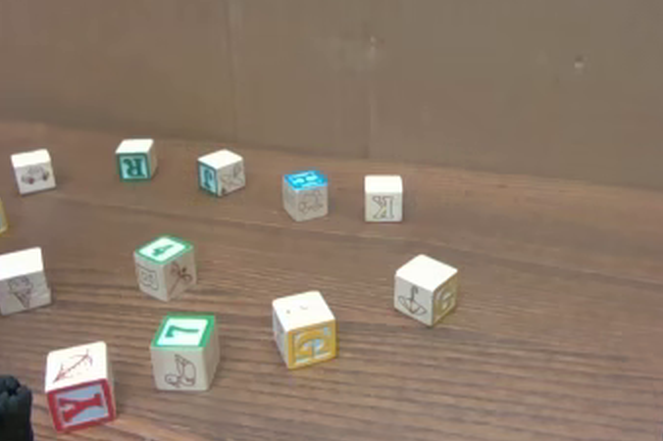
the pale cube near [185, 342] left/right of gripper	left
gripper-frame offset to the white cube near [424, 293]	35 millimetres to the right; 160 millimetres down; 262 millimetres forward
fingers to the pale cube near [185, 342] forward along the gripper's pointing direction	204 millimetres
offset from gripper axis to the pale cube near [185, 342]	99 millimetres to the left; 152 millimetres down
